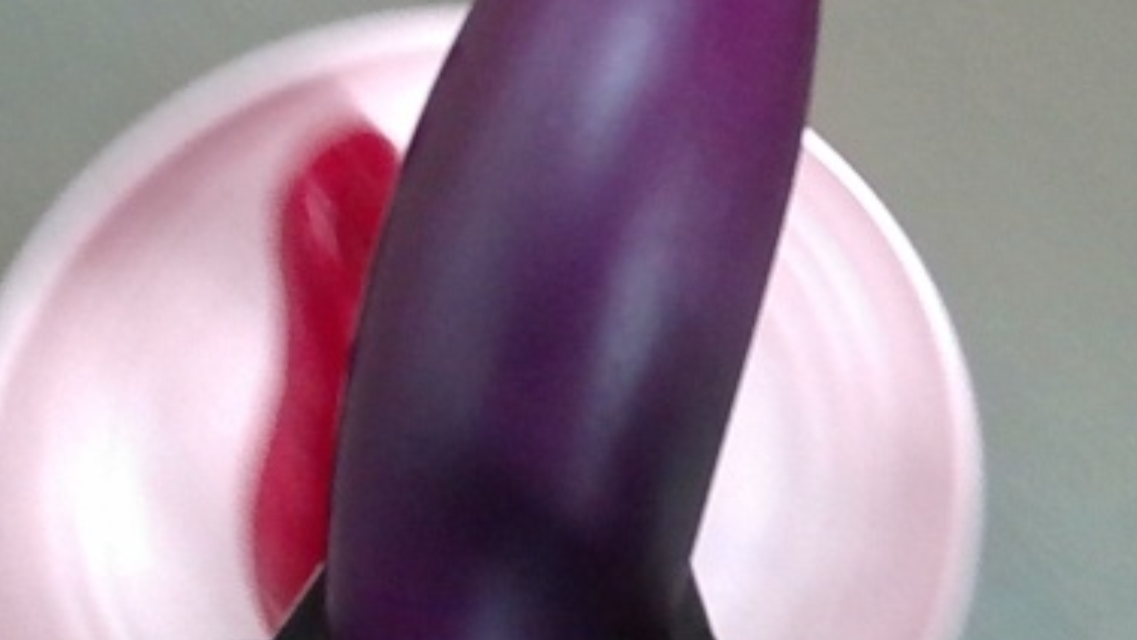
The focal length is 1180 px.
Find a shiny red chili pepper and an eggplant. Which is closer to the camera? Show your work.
Shiny red chili pepper: pixel (335, 201), depth ≈ 23.1 cm
Eggplant: pixel (583, 225), depth ≈ 9.5 cm
Depths: 9.5 < 23.1
Closer to the camera: eggplant
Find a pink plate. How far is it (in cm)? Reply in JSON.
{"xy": [119, 392], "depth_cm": 23.1}
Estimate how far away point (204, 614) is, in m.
0.242
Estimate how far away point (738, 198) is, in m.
0.098
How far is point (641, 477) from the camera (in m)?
0.103
